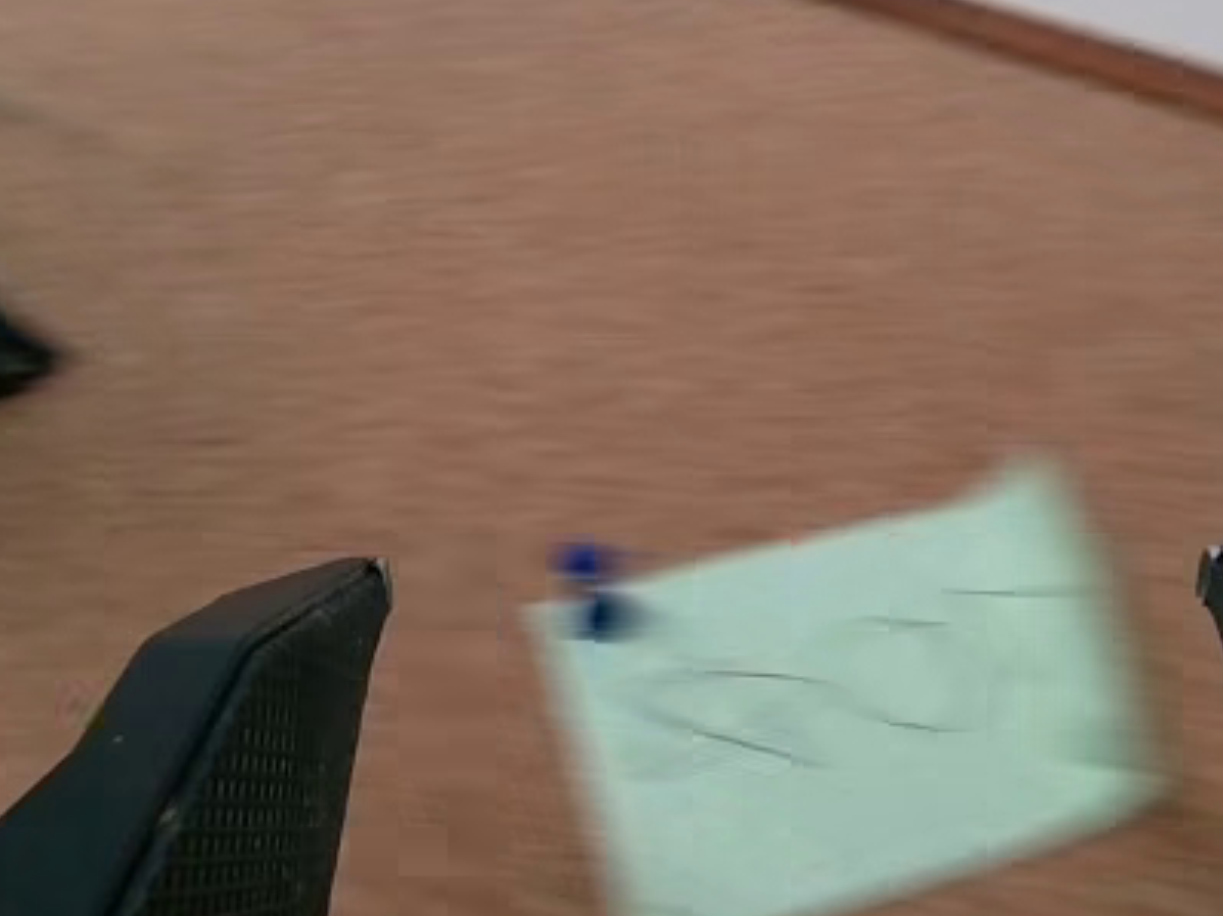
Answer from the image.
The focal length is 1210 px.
What's your best estimate of how long the green note at [838, 721] is in inches? No need to be exact. Roughly 3 in.
